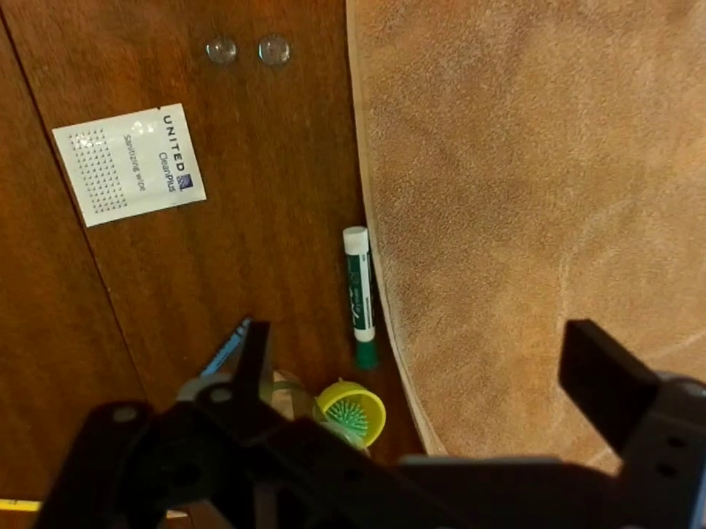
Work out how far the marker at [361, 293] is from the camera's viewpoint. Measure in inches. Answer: The camera is 16.3 in from the marker at [361, 293].
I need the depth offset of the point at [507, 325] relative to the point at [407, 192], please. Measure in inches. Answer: 3.0 in behind.
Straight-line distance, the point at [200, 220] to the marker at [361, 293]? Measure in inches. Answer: Estimated: 5.2 in.
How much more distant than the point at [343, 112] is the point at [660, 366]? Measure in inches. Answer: The point at [660, 366] sits 7.8 in further back.
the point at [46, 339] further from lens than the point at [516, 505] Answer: Yes.
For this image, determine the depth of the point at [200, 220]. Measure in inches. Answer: Roughly 14.6 in.
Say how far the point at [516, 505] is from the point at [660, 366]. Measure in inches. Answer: The distance is about 22.6 in.
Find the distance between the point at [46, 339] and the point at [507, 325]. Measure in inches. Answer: Just about 14.6 in.
